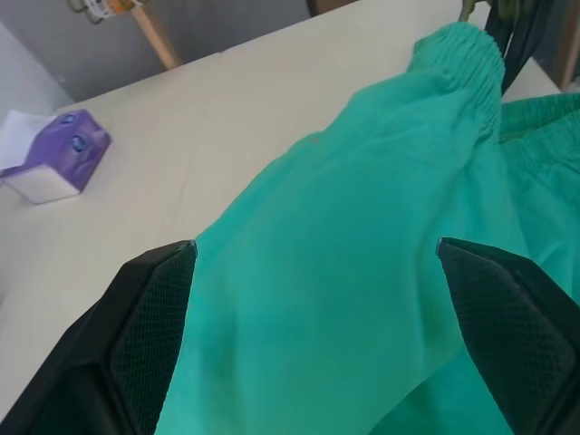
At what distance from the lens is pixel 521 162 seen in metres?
0.221

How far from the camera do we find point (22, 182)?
51.1cm

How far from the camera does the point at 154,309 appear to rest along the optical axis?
7.3cm

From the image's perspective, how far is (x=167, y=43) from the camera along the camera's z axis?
0.675 metres

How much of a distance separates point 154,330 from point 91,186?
519 millimetres

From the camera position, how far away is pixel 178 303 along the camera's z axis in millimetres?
89

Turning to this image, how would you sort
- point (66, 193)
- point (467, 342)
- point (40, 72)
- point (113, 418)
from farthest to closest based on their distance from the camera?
point (40, 72), point (66, 193), point (467, 342), point (113, 418)

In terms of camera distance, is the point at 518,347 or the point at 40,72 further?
the point at 40,72

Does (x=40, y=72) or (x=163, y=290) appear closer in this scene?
(x=163, y=290)

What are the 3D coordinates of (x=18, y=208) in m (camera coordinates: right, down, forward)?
(-0.429, -0.019, 0.556)

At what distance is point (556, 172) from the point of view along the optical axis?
21.0cm

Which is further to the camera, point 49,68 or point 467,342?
point 49,68

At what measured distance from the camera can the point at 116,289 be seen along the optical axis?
70 mm

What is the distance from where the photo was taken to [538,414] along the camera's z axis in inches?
2.53

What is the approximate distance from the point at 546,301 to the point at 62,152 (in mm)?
573

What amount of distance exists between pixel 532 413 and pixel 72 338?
84mm

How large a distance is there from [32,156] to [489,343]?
578 mm

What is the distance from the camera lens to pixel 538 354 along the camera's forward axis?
6.4 centimetres

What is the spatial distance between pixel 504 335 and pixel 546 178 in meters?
0.180

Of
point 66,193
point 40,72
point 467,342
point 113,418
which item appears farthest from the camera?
point 40,72

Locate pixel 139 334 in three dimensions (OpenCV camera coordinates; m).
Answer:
(-0.028, 0.021, 0.067)

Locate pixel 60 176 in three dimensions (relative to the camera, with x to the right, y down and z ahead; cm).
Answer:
(-32.1, -6.2, 49.2)
